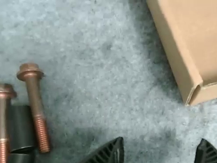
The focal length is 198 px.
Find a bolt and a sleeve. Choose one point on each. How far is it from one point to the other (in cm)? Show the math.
Bolt: at (33, 106), depth ≈ 14.9 cm
Sleeve: at (21, 128), depth ≈ 14.0 cm
Offset across the image ≈ 1.6 cm
Depth offset = 14.9 - 14.0 = 0.9 cm
Straight-line distance = √(offset across the image² + depth offset²) = √(1.6² + 0.9²) = 1.8 cm
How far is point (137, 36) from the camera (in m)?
0.17
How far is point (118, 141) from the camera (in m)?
0.12
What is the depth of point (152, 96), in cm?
15.3
